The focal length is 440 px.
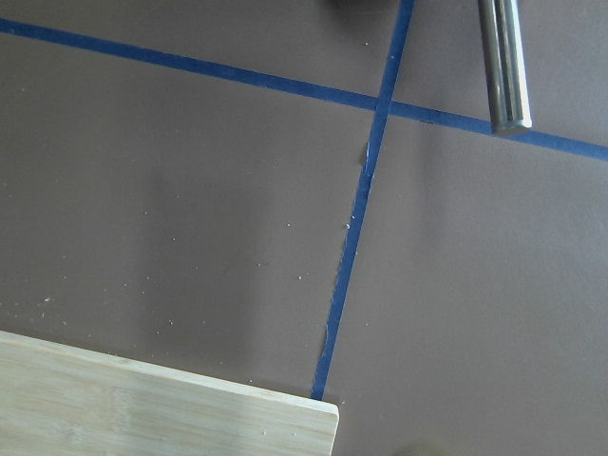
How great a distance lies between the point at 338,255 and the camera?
0.348 m

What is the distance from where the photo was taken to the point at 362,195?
0.342m

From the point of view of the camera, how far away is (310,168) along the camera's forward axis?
34.1 cm

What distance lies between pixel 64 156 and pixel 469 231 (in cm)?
32.3

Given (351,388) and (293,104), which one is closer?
(293,104)

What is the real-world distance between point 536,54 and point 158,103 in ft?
0.944

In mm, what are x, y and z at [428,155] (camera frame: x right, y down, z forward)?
(95, -55, 338)

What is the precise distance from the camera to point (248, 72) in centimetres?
33.3

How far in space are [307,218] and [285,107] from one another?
3.40 inches

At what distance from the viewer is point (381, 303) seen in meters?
0.351

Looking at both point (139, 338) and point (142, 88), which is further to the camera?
point (139, 338)

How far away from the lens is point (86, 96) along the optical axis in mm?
338

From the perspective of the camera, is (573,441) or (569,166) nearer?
(569,166)

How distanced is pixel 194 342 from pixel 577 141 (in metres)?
0.339

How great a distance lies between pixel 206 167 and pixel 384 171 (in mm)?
138

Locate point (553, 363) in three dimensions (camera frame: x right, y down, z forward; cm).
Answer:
(20.0, 11.1, 35.4)

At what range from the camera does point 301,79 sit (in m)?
0.333

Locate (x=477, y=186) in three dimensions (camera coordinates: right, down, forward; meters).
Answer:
(0.133, -0.031, 0.340)

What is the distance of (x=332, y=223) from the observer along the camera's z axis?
1.132ft

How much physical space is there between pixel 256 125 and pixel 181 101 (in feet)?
0.196

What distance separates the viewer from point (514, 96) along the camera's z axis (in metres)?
0.222
